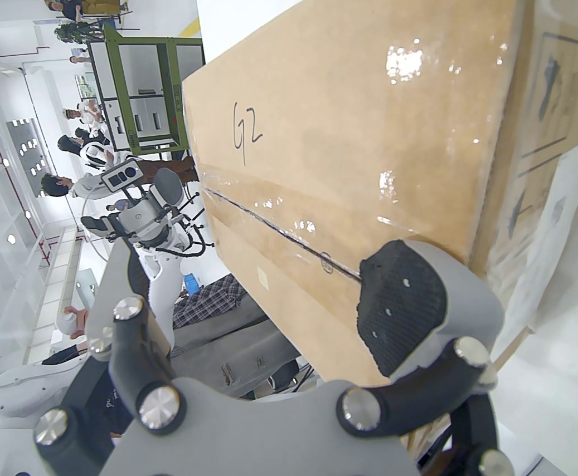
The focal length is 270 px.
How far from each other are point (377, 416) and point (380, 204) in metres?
0.07

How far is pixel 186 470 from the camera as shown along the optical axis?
0.05 metres

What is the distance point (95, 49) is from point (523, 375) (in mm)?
2275

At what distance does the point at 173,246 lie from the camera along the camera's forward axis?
517 mm

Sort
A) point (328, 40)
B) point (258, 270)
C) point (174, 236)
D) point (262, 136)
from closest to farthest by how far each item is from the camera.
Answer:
point (328, 40), point (262, 136), point (258, 270), point (174, 236)

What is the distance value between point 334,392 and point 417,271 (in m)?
0.04

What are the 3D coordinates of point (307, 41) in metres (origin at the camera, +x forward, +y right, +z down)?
(0.100, 0.007, -0.078)

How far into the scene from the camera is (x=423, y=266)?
7.4 centimetres

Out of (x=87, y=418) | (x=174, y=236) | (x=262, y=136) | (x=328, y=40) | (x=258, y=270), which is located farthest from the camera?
(x=174, y=236)

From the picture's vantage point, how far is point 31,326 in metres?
4.44

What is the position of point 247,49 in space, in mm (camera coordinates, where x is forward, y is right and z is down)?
(141, -23, -106)

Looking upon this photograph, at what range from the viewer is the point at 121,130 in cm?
171.8

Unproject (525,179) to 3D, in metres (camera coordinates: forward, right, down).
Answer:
(0.078, 0.070, -0.017)

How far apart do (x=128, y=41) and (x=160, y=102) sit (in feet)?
1.36

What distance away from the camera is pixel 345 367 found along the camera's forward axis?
0.546 ft

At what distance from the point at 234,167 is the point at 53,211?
7.17 meters

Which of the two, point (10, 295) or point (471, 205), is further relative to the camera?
point (10, 295)

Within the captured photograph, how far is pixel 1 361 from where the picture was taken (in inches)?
145.75

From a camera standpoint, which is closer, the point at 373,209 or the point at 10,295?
the point at 373,209

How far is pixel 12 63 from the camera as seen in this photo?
162.67 inches

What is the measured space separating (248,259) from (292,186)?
0.13 m

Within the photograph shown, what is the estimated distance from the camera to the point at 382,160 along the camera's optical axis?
90 millimetres

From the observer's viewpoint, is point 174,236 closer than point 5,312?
Yes
